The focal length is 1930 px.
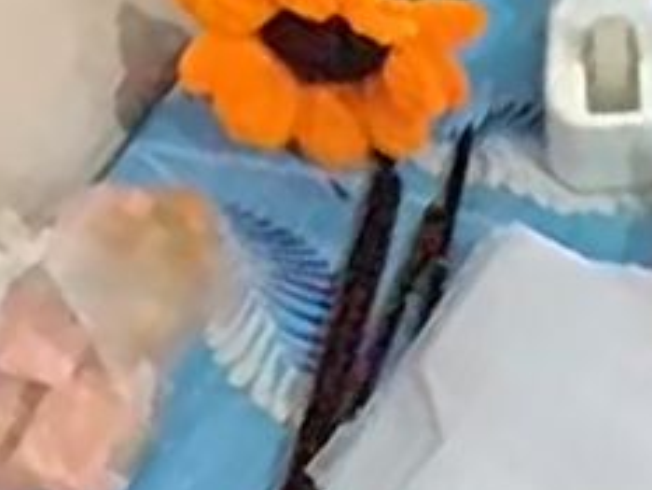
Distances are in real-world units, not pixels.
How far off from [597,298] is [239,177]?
18.1 centimetres

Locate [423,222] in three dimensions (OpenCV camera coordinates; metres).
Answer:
(0.040, -0.009, 0.782)

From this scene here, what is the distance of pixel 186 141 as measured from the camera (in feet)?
2.746

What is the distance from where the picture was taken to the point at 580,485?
2.261 ft

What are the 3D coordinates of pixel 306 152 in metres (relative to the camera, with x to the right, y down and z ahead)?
(-0.008, -0.039, 0.817)

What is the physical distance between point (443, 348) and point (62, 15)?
21.3 cm

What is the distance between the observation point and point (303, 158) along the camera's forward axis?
0.816 m

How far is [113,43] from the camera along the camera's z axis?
82.5 cm

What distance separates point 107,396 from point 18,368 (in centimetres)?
3.4

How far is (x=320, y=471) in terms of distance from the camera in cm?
70.4

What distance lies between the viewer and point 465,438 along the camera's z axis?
0.700 metres

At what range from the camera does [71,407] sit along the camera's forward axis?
0.702 m

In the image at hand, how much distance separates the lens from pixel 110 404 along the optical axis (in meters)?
0.702

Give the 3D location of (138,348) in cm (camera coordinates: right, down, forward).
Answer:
(-6.8, 3.8, 71.0)

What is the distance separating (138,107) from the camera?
2.800ft
